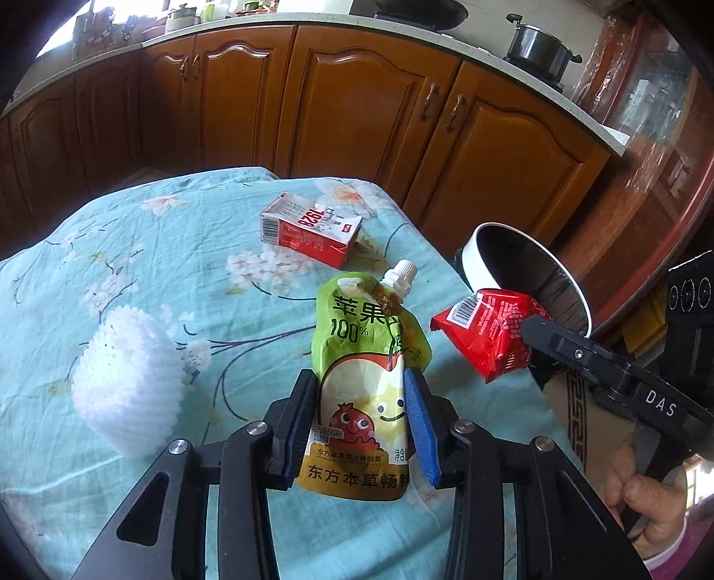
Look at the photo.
Relative to the camera, the spot at pixel (338, 120) sits at a depth of 24.7 inches.
The distance between the lens and the spot at pixel (482, 186) is 24.1 inches.
Comparing the spot at pixel (472, 80) with the spot at pixel (451, 166), the object at greater depth is the spot at pixel (451, 166).
The image puts the spot at pixel (575, 154) at a depth of 17.1 inches.
Measured from the camera, the spot at pixel (391, 64) is 18.7 inches away.
